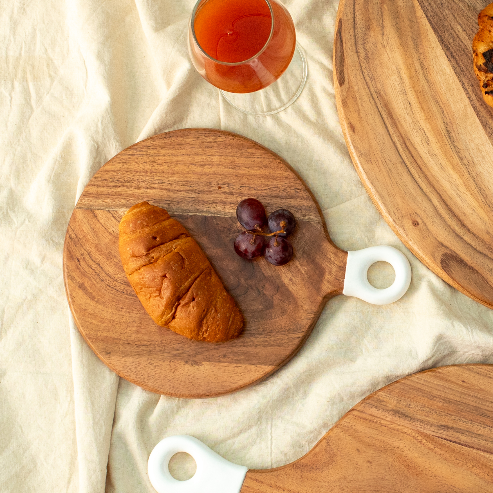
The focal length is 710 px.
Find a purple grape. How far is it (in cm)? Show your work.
Pixel: (251, 214)
Opposite edges: (240, 201), (263, 228)
Size in pixels = sqrt((263 - 240)**2 + (228 - 201)**2) = 35 px
Physical size ~ 2.8 cm
Distance = focal length * physical size / size in pixels = 710 * 2.8 / 35 = 56.8 cm
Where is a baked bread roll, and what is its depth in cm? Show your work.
Pixel: (175, 277)
Opposite edges: (126, 213), (223, 340)
Size in pixels = sqrt((223 - 126)**2 + (340 - 213)**2) = 160 px
Physical size ~ 12.5 cm
Distance = focal length * physical size / size in pixels = 710 * 12.5 / 160 = 55.5 cm
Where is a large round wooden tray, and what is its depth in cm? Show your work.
Pixel: (213, 223)
Opposite edges: (103, 166), (290, 357)
Size in pixels = sqrt((290 - 103)**2 + (357 - 166)**2) = 267 px
Physical size ~ 21.9 cm
Distance = focal length * physical size / size in pixels = 710 * 21.9 / 267 = 58.2 cm
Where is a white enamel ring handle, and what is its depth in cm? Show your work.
Pixel: (361, 272)
Opposite edges: (344, 277), (410, 272)
Size in pixels = sqrt((410 - 344)**2 + (277 - 272)**2) = 66 px
Physical size ~ 5.4 cm
Distance = focal length * physical size / size in pixels = 710 * 5.4 / 66 = 58.1 cm
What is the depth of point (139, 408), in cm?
58.8
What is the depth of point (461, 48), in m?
0.569
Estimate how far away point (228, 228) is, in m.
0.586
